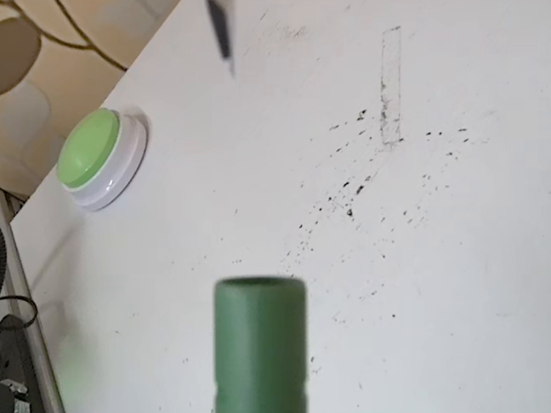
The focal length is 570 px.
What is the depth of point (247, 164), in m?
0.389
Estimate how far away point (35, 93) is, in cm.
62.4
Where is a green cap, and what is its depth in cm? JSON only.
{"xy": [88, 147], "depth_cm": 47.3}
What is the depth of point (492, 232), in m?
0.257
